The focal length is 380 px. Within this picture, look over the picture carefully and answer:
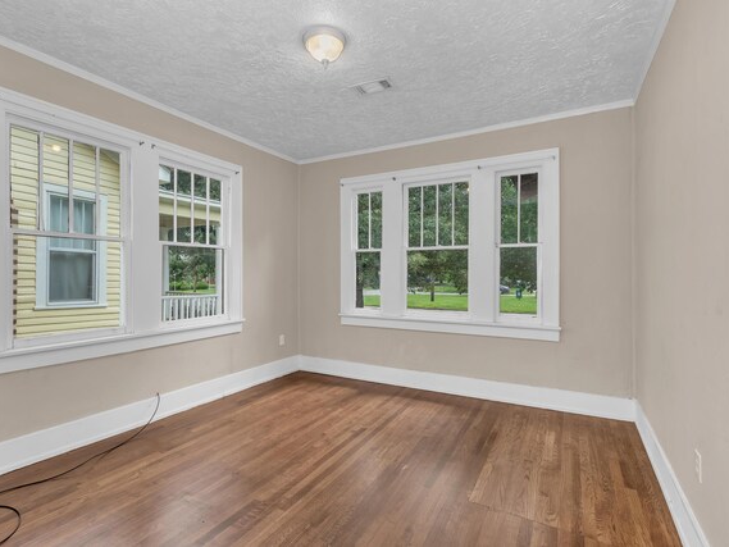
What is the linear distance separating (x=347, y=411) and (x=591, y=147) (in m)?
3.36

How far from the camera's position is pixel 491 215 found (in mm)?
4030

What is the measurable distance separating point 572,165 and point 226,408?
4050 millimetres

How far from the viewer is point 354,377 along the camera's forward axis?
4.80 metres

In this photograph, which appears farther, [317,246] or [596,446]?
[317,246]

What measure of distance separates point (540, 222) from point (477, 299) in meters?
0.99

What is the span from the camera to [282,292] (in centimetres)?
496

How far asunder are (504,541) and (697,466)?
961mm

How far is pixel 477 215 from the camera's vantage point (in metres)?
4.10

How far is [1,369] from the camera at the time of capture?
2.52 meters

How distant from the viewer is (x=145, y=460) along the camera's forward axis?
2697 millimetres

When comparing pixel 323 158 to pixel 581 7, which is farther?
pixel 323 158

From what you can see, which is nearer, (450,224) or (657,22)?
(657,22)

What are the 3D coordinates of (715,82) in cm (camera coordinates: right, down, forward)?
(146, -79, 160)

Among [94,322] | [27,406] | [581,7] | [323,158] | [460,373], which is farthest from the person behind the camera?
[323,158]

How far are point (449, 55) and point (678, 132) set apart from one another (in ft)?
4.86

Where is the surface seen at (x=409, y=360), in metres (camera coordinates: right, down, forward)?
(0.52, 1.01, 4.47)

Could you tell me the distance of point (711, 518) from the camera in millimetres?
1614

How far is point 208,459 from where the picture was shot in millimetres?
2723

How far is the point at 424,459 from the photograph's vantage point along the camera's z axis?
2.74 metres

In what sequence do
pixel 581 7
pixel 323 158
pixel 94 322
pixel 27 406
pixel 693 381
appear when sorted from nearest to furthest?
1. pixel 693 381
2. pixel 581 7
3. pixel 27 406
4. pixel 94 322
5. pixel 323 158

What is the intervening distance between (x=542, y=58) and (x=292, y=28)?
1.75 metres

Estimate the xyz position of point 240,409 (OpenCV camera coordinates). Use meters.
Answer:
(-1.20, 1.31, 3.70)
